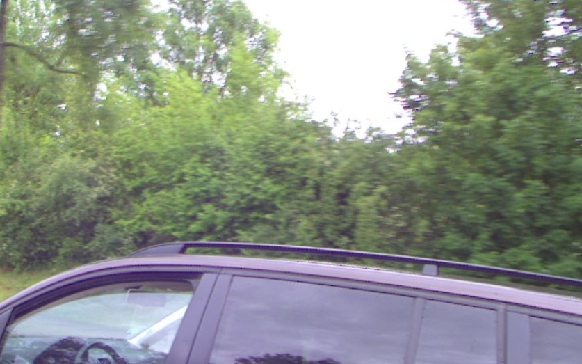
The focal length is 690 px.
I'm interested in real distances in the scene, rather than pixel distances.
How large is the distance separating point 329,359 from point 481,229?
10.6 meters

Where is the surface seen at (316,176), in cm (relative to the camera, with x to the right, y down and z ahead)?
(43, -9, 1334)

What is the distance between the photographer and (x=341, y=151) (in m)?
15.3

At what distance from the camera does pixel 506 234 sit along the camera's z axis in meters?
12.3

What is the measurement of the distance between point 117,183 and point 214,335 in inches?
569

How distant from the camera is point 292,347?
214 cm

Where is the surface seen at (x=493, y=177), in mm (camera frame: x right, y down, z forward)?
(3309, -39, 12258)

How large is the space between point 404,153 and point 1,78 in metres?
8.42

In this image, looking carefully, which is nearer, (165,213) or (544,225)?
(544,225)

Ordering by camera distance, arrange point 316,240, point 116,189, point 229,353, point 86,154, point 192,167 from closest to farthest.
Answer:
point 229,353 → point 316,240 → point 192,167 → point 116,189 → point 86,154

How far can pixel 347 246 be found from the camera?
13243 millimetres

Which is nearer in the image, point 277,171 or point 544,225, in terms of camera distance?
point 544,225

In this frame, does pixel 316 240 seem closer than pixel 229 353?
No

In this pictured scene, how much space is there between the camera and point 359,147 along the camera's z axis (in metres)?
13.4

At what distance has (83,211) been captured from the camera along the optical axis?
54.9 ft

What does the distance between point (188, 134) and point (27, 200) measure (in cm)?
580

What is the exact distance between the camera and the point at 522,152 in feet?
39.7

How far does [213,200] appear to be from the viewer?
16.1 metres

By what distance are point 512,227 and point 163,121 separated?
10.4 metres

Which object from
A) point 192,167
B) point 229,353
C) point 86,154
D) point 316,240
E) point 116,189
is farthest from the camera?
point 86,154

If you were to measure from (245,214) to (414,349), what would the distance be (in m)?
11.9

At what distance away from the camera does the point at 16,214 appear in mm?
17760

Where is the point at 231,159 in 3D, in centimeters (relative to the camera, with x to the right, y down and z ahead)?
(-134, -48, 1520)
